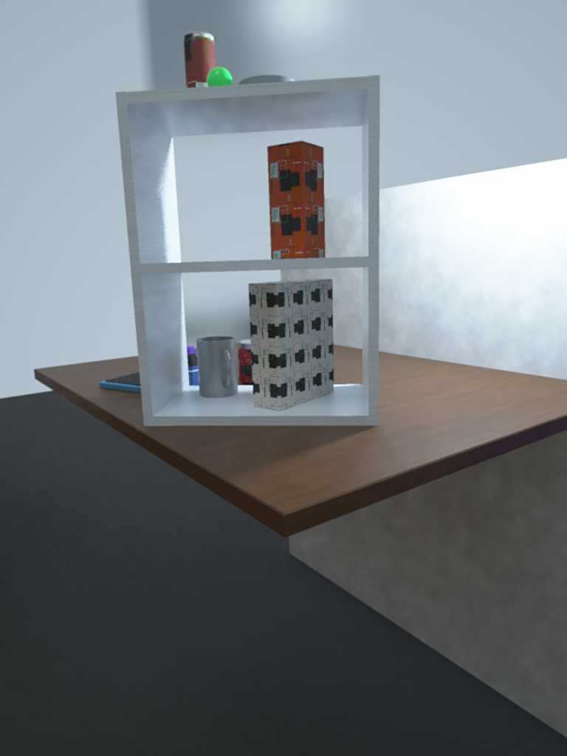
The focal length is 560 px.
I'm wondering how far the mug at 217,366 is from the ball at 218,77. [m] The distance of the ball at 218,77 from the mug at 217,366 is about 0.487 m.
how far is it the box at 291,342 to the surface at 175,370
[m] The estimated distance from the surface at 175,370 to the box at 291,342 is 0.261 m.
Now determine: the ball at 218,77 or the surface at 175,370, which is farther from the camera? Between the ball at 218,77 and the surface at 175,370, the greater distance from the camera belongs to the surface at 175,370.
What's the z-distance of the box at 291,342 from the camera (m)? From where the picture was taken, the box at 291,342 is about 0.973 m away.
